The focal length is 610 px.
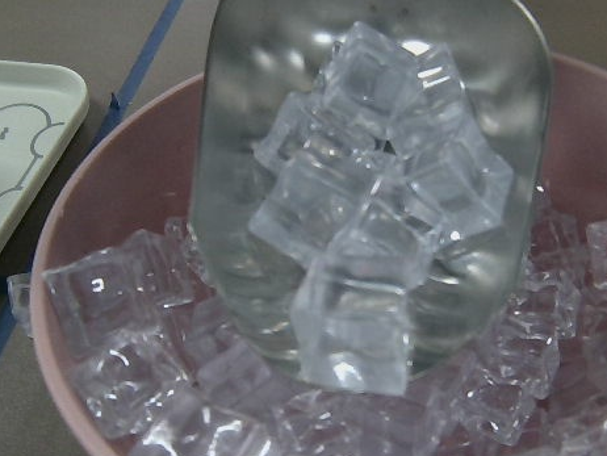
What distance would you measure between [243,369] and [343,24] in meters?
0.120

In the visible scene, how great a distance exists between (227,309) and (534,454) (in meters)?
0.094

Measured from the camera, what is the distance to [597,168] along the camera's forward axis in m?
0.227

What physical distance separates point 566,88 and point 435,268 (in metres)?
0.104

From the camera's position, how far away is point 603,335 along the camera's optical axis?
0.637 ft

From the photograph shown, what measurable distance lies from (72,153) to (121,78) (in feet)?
0.218

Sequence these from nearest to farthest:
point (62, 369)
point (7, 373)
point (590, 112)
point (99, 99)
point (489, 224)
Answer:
1. point (62, 369)
2. point (489, 224)
3. point (590, 112)
4. point (7, 373)
5. point (99, 99)

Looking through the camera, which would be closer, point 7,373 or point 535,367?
point 535,367

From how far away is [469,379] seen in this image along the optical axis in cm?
18.6

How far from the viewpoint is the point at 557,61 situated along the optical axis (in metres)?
0.230

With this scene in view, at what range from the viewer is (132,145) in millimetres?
211

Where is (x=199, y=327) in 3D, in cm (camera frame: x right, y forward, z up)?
(-3.2, 19.1, -3.1)

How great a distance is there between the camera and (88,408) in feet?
0.496

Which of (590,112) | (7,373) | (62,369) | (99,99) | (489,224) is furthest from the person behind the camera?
(99,99)

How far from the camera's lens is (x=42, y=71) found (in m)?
0.368

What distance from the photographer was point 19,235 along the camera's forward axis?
30.3 centimetres

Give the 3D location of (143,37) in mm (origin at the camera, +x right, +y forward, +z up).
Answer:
(-103, 409, 124)

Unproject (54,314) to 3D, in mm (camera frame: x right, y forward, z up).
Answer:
(-68, 169, -24)

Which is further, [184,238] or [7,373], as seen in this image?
[7,373]

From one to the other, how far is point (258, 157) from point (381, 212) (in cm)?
4.8

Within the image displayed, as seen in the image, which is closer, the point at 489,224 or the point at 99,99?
the point at 489,224

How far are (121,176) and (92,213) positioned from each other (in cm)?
1.7

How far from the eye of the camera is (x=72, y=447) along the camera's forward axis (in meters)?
0.233
